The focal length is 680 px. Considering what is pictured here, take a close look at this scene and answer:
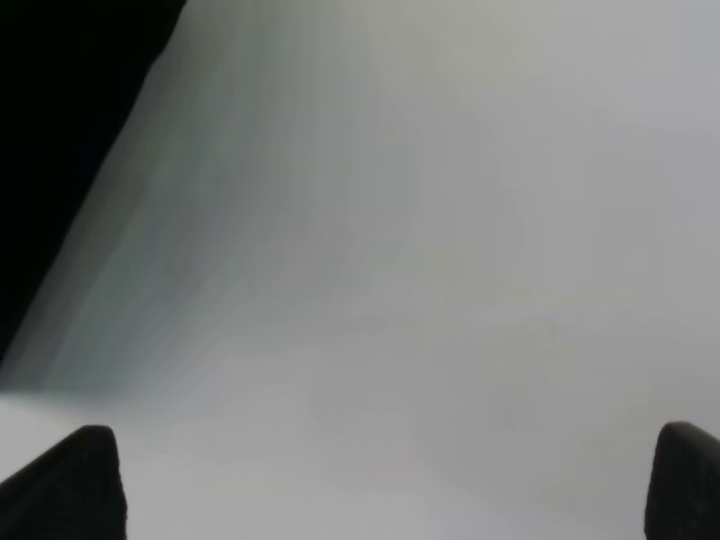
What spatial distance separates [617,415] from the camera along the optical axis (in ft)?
0.786

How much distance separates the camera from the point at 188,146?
0.220 m

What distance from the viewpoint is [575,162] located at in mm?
230

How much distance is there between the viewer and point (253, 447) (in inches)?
9.12

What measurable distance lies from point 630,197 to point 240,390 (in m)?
0.146

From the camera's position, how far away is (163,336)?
0.226 metres

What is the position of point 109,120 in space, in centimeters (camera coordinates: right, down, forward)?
(-7.9, -4.8, 21.7)

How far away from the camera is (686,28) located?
22.9 centimetres

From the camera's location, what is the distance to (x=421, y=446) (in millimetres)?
235

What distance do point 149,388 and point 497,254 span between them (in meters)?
0.124

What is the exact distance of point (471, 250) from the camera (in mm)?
230

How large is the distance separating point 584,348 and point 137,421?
152mm

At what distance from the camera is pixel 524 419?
0.779ft

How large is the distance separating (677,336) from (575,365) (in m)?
0.037

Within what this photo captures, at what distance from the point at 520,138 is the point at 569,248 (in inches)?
1.59

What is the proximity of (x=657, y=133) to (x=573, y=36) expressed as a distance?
0.043m

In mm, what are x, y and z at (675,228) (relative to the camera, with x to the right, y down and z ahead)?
(106, -15, 234)

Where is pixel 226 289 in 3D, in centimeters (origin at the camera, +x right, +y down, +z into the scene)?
(-4.5, 0.6, 22.6)
